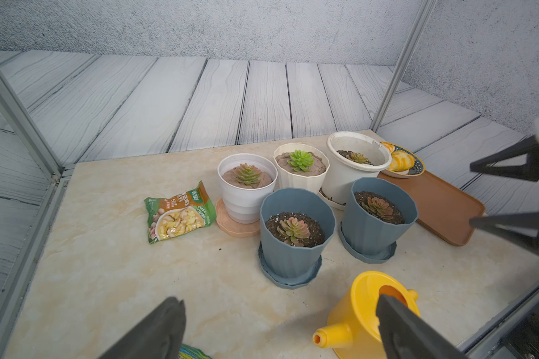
the white pot @ 243,200 horizontal side vs hand: left
finger-to-blue pot @ 289,260 gap: 26.2 cm
remaining TCP advance to the yellow watering can: 9.9 cm
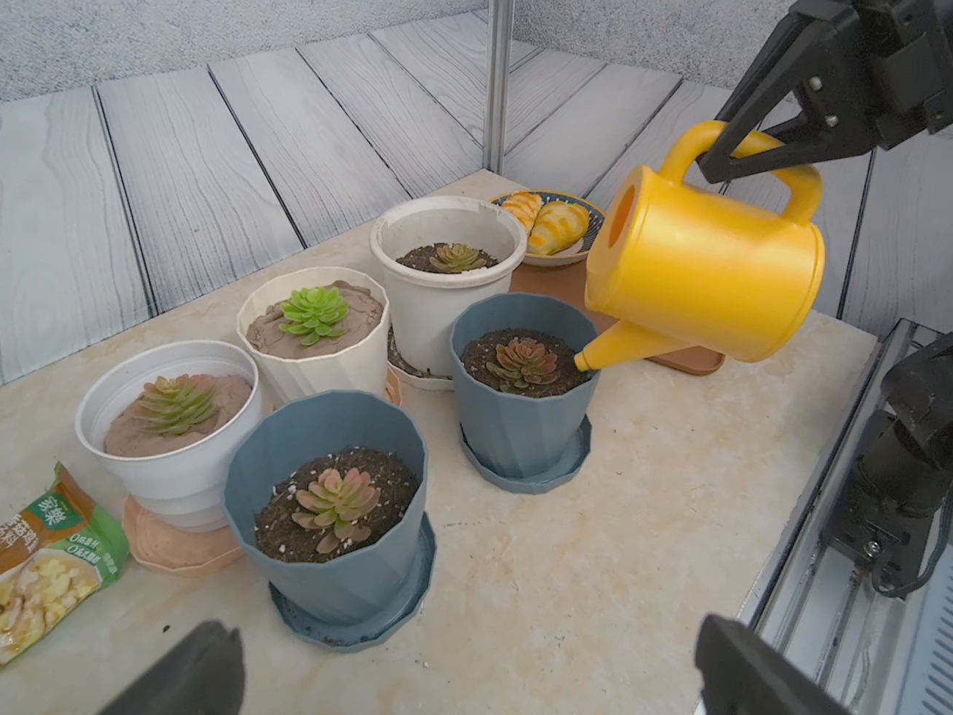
the blue pot @ 342,590 horizontal side vs hand: left
finger-to-yellow watering can gap: 27.3 cm
remaining TCP advance to the blue pot @ 342,590: 15.6 cm
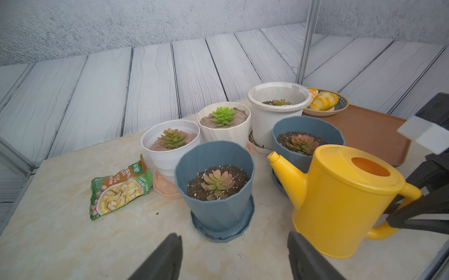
the blue pot @ 220,214 horizontal side vs hand: left
finger-to-green soup packet gap: 38.9 cm
remaining TCP advance to the yellow watering can: 7.3 cm
